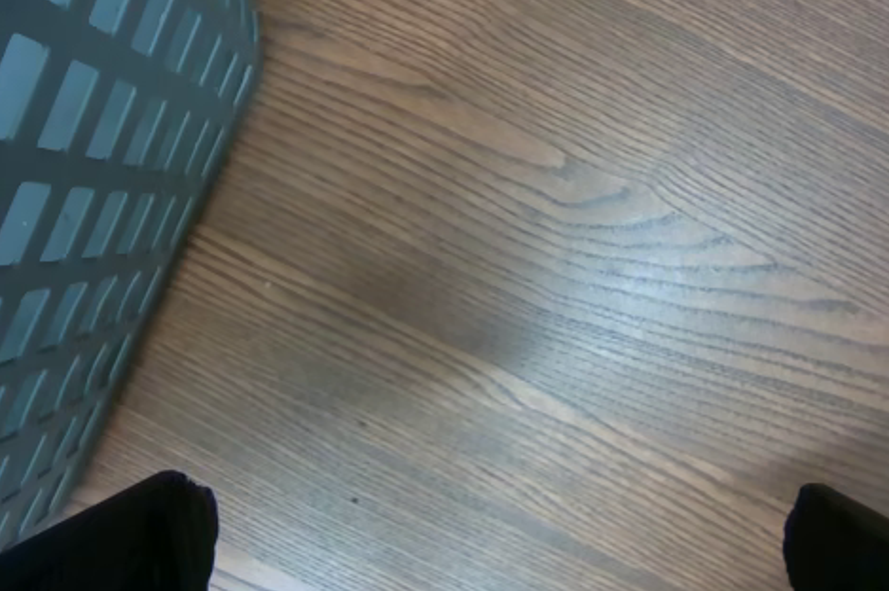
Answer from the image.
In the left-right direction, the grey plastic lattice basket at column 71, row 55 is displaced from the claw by 11.5 cm to the left.
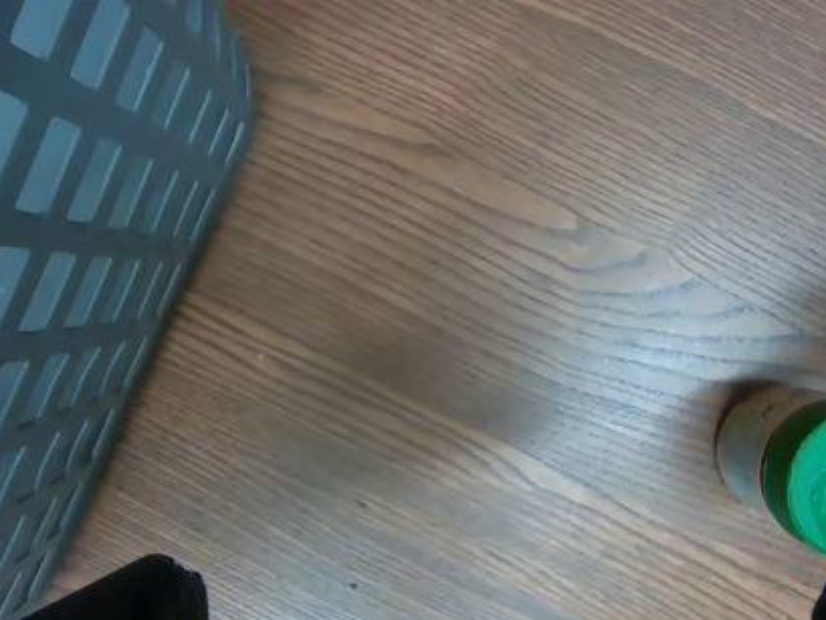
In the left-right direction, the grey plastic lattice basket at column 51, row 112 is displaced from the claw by 11.5 cm to the left.
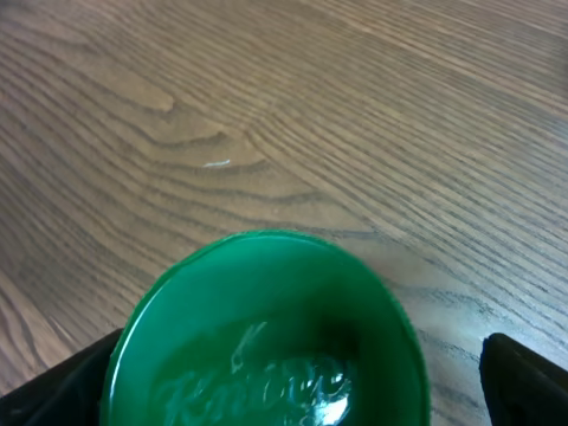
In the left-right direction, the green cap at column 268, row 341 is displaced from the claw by 1.1 cm to the left.
